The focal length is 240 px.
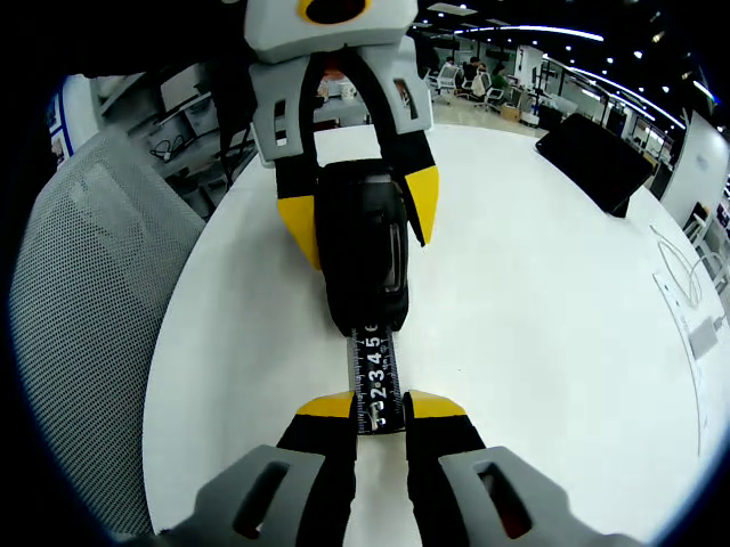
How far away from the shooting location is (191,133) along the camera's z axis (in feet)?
2.778

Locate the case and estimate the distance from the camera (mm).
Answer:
(363,244), 104 mm

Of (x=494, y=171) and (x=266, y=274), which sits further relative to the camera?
(x=494, y=171)

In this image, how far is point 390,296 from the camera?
0.120 m

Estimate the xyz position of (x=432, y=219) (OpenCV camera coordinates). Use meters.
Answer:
(0.034, -0.036, 0.135)

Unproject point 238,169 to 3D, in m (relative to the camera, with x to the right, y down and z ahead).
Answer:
(-0.725, -0.599, 1.058)

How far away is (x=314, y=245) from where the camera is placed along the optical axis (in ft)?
0.428

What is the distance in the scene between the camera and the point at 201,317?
0.524 feet

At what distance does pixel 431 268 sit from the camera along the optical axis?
17.8cm

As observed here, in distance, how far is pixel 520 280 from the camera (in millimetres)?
166

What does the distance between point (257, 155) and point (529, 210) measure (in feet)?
1.461

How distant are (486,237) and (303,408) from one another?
0.192 metres

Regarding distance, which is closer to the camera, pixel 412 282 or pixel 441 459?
pixel 441 459

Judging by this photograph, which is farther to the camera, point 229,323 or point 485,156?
point 485,156

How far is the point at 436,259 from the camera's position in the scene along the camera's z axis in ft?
0.601

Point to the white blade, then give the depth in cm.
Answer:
[373,382], 12.2 cm

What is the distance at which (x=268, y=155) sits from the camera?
10.6 centimetres

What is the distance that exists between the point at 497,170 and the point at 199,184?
1.471 metres

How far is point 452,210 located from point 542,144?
0.355m
